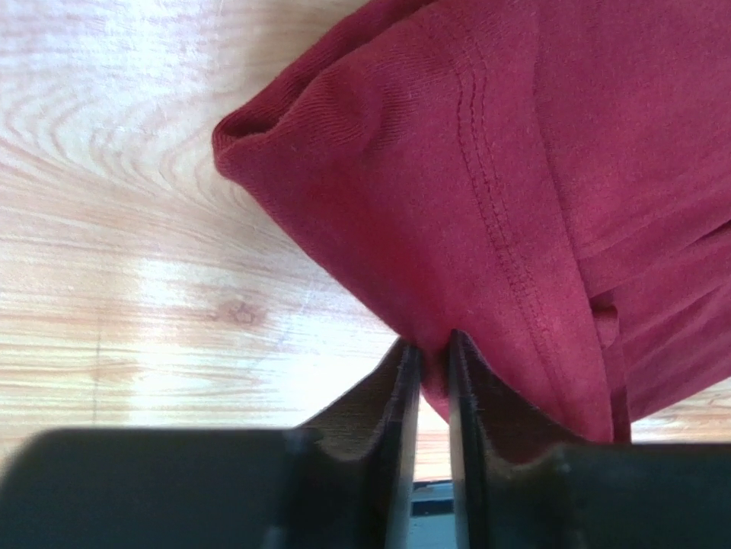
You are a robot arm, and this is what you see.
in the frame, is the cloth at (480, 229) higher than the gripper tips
Yes.

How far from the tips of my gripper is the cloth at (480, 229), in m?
0.036 metres.

